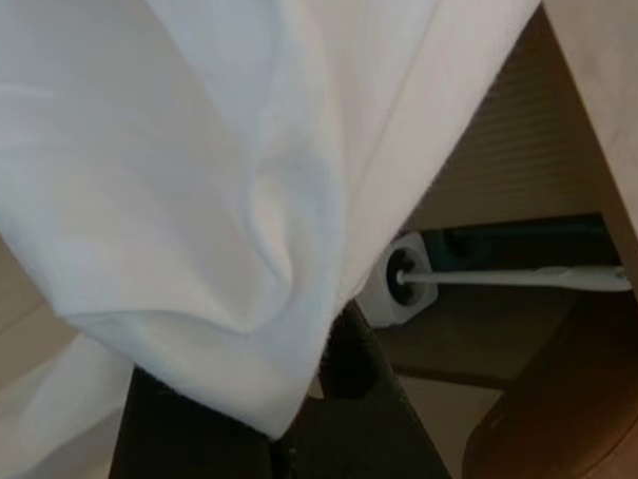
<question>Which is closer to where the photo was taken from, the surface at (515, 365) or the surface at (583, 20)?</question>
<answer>the surface at (583, 20)</answer>
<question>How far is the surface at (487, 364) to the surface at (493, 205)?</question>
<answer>7.3 inches</answer>
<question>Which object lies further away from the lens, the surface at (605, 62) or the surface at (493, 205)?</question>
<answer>the surface at (493, 205)</answer>
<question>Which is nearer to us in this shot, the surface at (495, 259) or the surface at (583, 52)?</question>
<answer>the surface at (583, 52)</answer>
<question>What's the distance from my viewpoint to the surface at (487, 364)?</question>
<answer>32.6 inches</answer>
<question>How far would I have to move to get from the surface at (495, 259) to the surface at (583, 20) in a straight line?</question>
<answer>16.1 inches</answer>
